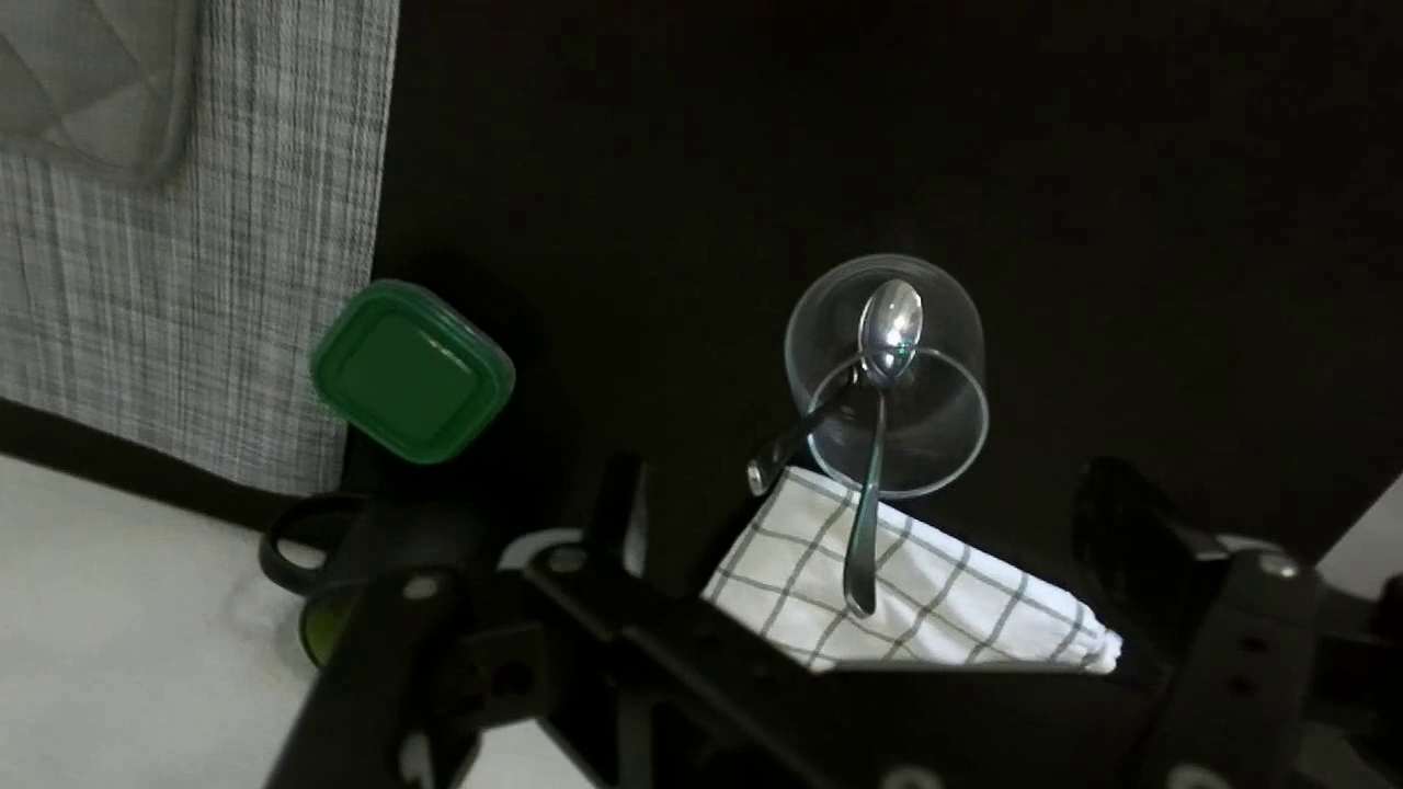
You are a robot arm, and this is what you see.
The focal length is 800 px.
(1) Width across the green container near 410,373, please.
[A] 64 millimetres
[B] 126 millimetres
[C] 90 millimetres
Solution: C
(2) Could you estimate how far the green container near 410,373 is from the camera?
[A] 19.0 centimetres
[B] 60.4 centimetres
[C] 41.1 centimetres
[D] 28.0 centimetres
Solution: C
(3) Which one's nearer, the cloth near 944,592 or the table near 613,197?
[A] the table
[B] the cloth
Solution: A
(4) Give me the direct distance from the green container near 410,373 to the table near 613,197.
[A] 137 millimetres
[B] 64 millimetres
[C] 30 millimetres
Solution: A
